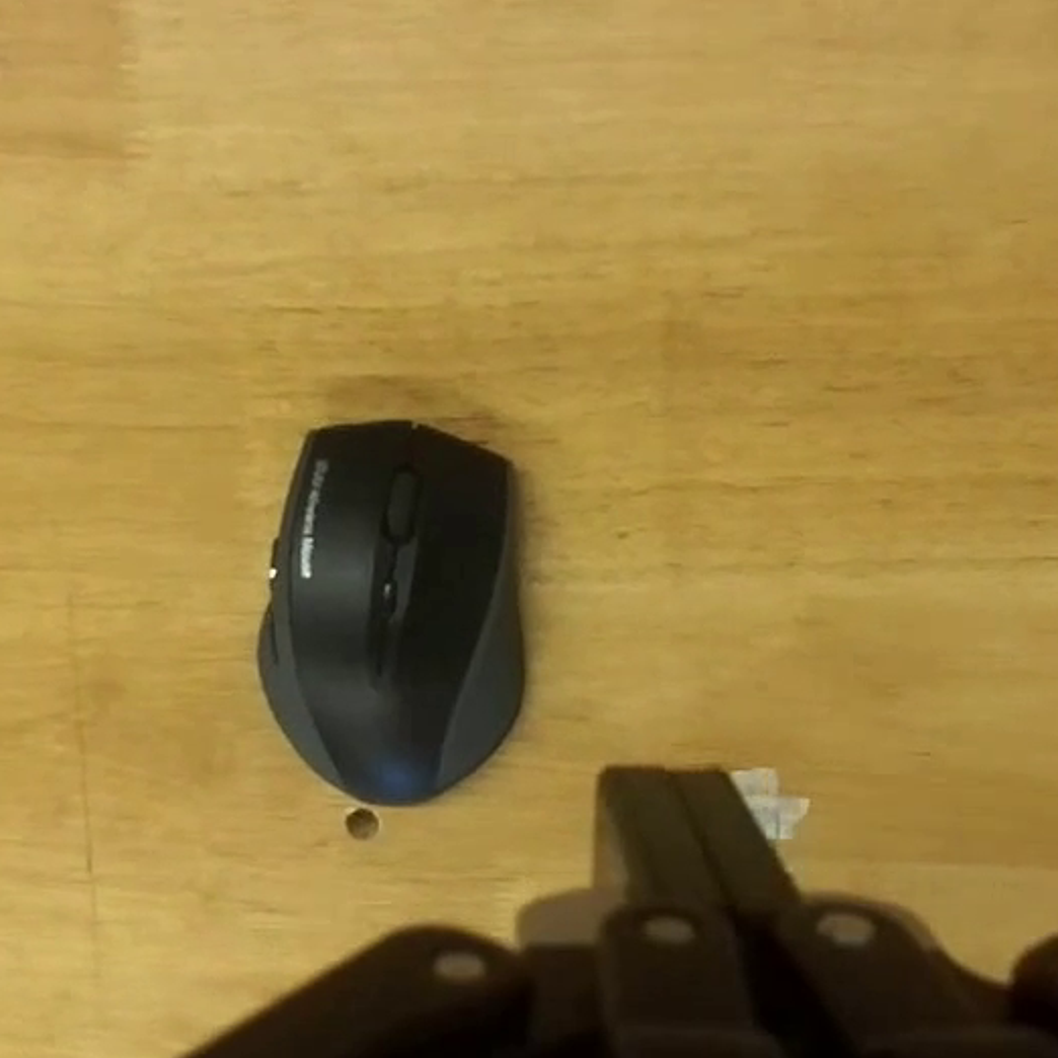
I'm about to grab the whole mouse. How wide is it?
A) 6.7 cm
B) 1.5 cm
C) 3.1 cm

A

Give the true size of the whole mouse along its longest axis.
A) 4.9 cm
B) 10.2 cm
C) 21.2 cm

B

